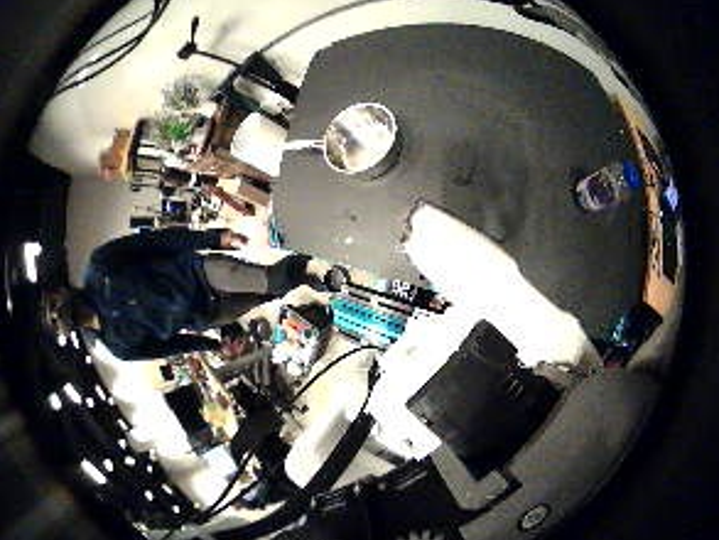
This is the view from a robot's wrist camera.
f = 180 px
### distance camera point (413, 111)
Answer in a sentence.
Its depth is about 377 millimetres.

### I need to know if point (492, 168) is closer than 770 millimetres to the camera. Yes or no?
yes

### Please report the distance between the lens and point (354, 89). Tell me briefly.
Estimated at 437 millimetres.

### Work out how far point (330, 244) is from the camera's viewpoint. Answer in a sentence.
I'd estimate 520 millimetres.

